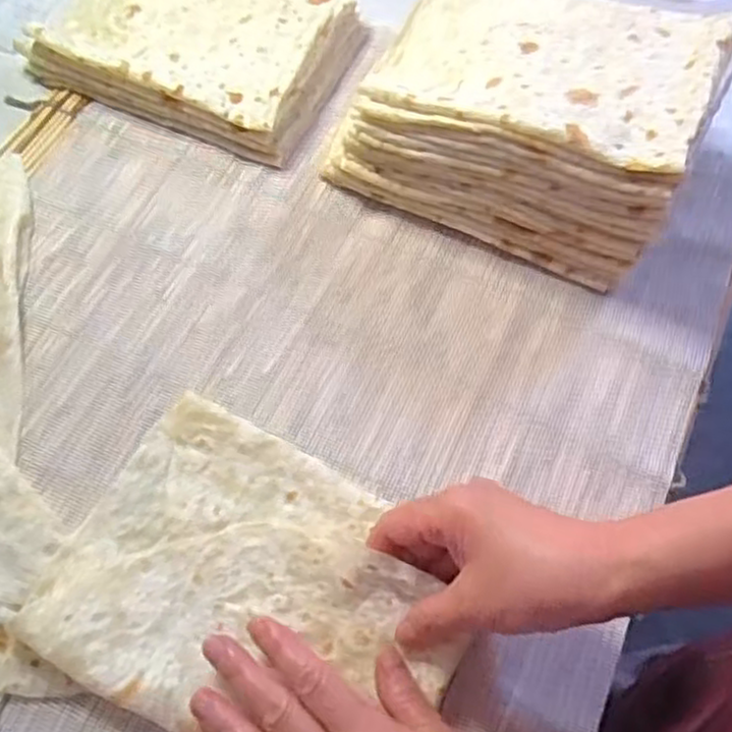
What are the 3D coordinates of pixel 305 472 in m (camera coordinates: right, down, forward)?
(-0.036, 0.065, 0.455)

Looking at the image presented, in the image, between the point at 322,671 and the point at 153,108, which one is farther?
the point at 153,108

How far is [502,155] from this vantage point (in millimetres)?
461

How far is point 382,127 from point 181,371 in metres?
0.208

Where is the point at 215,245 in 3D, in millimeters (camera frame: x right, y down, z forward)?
(-107, -85, 530)

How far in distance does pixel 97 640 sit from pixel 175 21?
0.433 metres

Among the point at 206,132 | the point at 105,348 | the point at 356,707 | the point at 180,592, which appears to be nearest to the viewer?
the point at 356,707

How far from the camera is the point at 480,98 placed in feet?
1.515

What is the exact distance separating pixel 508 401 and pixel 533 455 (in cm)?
3.9

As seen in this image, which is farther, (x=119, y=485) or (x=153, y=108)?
(x=153, y=108)

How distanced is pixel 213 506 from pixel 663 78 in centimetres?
38.3

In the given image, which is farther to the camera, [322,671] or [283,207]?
[283,207]

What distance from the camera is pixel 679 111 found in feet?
1.430

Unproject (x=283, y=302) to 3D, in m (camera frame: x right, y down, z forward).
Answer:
(-0.056, -0.043, 0.513)

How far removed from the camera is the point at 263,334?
50.3cm

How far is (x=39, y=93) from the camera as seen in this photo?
22.50 inches

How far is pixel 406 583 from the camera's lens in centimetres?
40.5

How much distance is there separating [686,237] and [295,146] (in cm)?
29.3

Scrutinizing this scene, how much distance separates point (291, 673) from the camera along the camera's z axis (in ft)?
1.265

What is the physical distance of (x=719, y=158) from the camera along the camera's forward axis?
57.5 centimetres

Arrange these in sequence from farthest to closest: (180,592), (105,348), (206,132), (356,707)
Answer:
(206,132)
(105,348)
(180,592)
(356,707)

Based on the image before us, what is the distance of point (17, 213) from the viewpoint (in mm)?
514

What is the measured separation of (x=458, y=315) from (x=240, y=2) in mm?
298
